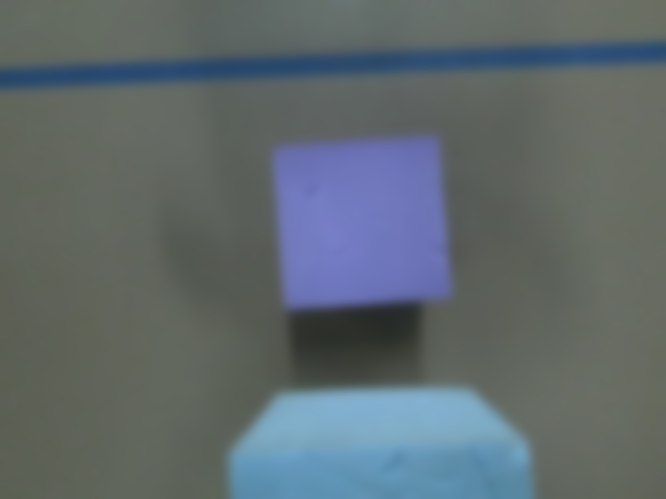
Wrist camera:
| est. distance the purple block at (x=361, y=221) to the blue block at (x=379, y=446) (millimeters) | 81 |
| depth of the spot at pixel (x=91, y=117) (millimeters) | 235 |
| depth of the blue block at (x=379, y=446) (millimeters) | 116 |
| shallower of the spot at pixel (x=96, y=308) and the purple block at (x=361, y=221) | purple block at (x=361, y=221) |
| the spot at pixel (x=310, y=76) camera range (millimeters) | 233 |
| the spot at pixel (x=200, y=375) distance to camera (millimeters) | 238 |
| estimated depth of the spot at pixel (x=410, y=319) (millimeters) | 236 |
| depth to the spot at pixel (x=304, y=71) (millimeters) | 233 |
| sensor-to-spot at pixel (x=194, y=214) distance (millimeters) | 236 |
